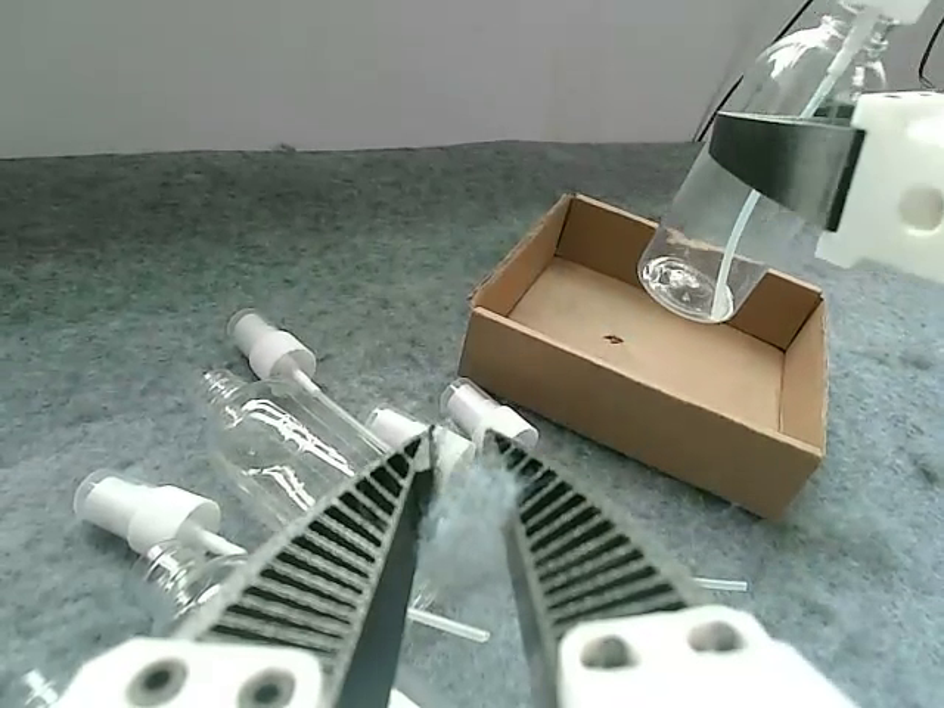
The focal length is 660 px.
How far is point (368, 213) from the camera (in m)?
0.41
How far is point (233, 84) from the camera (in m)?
0.41
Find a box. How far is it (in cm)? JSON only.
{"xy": [620, 400], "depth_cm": 27.8}
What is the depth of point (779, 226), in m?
0.21
